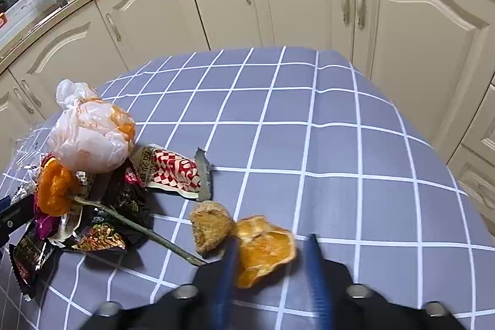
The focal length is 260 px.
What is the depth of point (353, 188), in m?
0.140
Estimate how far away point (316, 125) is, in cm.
17.0
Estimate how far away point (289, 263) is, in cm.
12.4
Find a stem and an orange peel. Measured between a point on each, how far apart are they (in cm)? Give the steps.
Stem: at (144, 230), depth ≈ 13.6 cm
Orange peel: at (264, 249), depth ≈ 11.7 cm
Offset across the image ≈ 7.0 cm
Depth offset = 13.6 - 11.7 = 1.9 cm
Straight-line distance = sqrt(offset across the image^2 + depth offset^2) = sqrt(7.0^2 + 1.9^2) = 7.3 cm
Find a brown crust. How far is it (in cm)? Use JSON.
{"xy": [209, 230], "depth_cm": 12.4}
